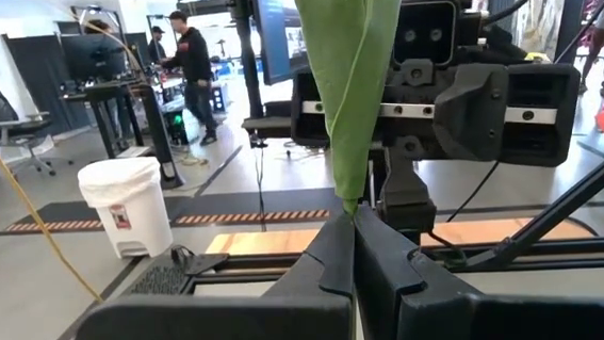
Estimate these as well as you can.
Prompt: Estimate the true distance between the spot at pixel x=216, y=199 and the spot at pixel x=255, y=124. No need to be exact.
Response: 1.9 m

Prompt: What's the camera depth reading for the spot at pixel x=84, y=114? No need to be exact.
Response: 5.0 m

Prompt: Distance of the spot at pixel x=77, y=304 from the lens? No need to be exact.
Response: 1.9 m

Prompt: From this vantage point, how far off is the spot at pixel x=279, y=130? No need to be exact.
Response: 1.1 m

Prompt: delta depth the spot at pixel x=213, y=192 vs the spot at pixel x=255, y=124? No need to be exact.
Response: 1.9 m

Prompt: Between the spot at pixel x=65, y=136 and the spot at pixel x=216, y=199, what's closest to the camera?
Response: the spot at pixel x=216, y=199

Prompt: How far does the spot at pixel x=213, y=192 sit from the spot at pixel x=77, y=304? No need to be exact.
Response: 1.3 m

Prompt: So how far is the spot at pixel x=65, y=136 from the spot at pixel x=84, y=114? No need to be exact.
Response: 0.4 m

